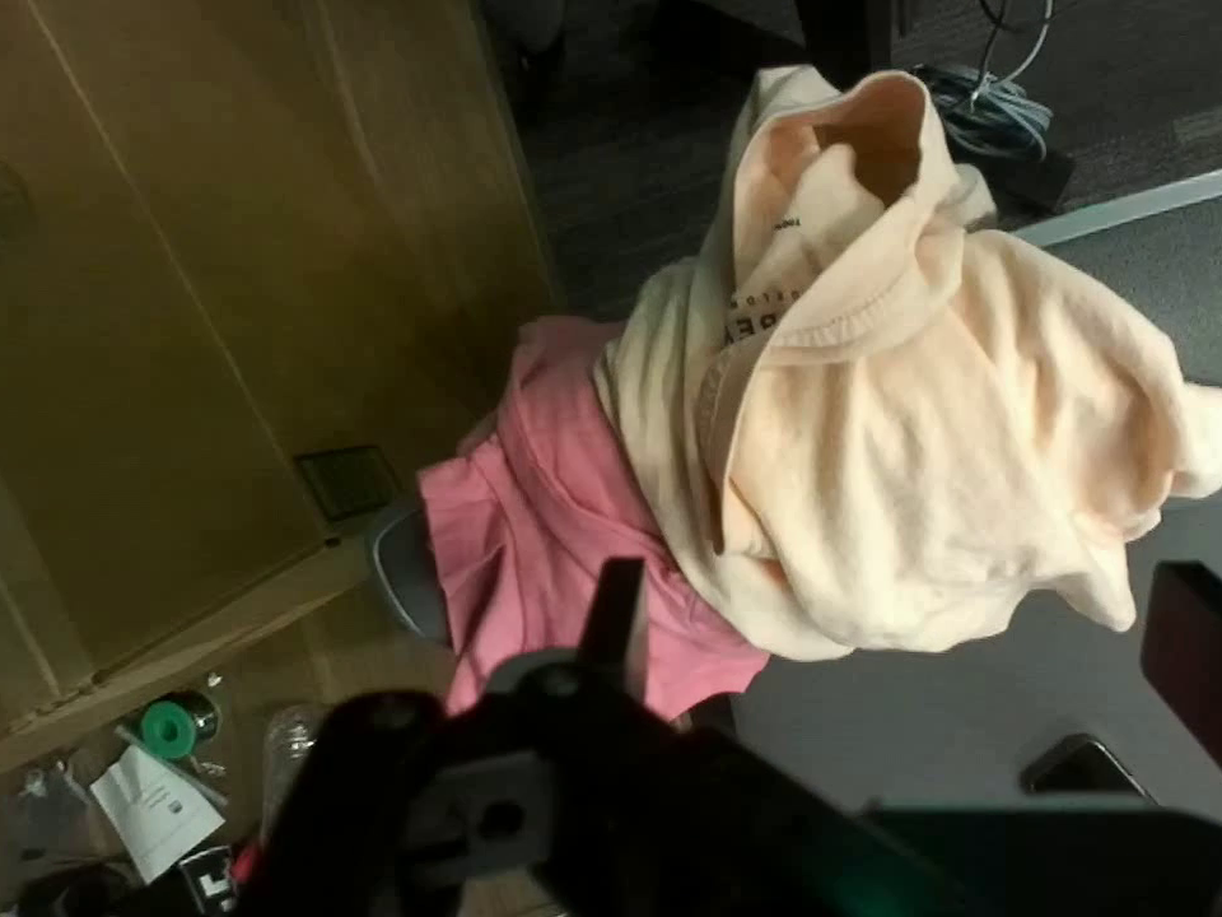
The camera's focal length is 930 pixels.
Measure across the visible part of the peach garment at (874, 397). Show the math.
Real size ≈ 21.1 cm
Opposite edges: (704, 245), (1128, 624)
Size in pixels = sqrt((1128 - 704)^2 + (624 - 245)^2) = 569 px
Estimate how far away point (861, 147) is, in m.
0.32
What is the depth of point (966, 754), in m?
0.84
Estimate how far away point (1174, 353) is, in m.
0.29
